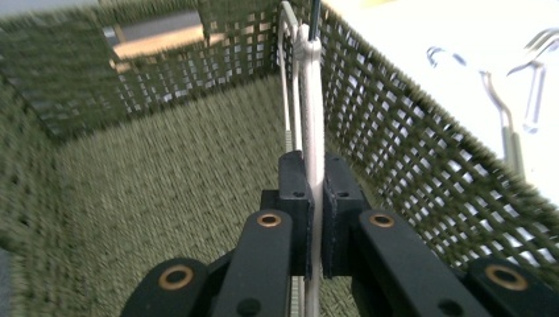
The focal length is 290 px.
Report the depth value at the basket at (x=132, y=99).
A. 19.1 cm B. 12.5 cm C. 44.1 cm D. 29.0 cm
D.
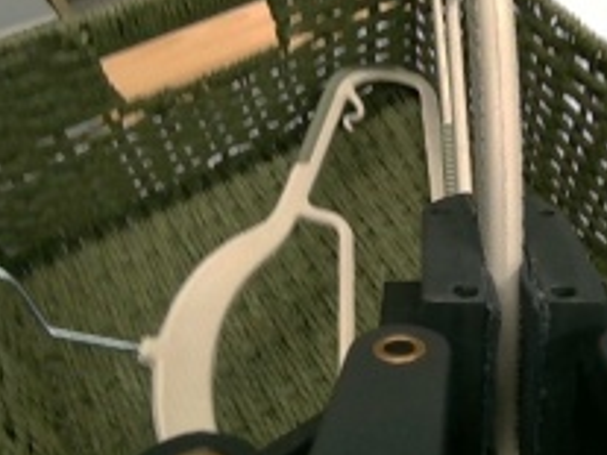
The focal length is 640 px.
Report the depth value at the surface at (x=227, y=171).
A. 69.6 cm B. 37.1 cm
B.
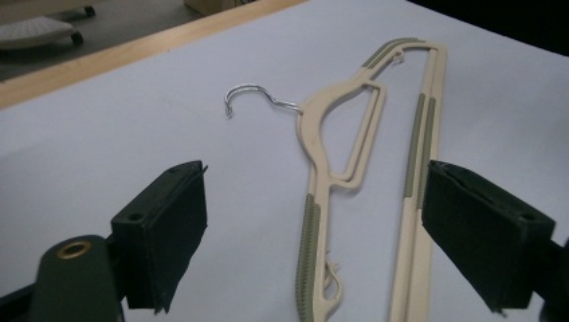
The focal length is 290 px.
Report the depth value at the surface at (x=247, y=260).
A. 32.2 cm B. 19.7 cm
B.
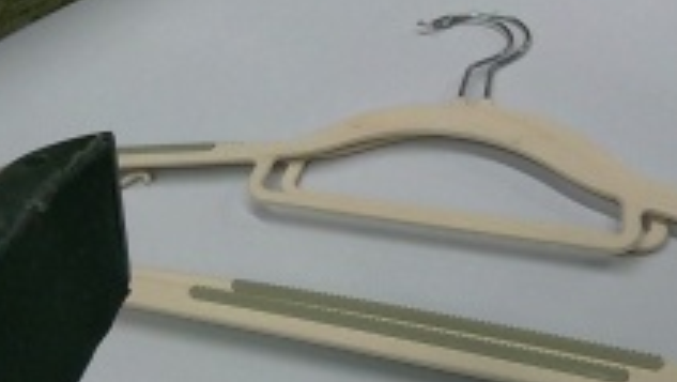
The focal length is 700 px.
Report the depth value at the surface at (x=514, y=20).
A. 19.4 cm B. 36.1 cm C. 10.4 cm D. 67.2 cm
B.
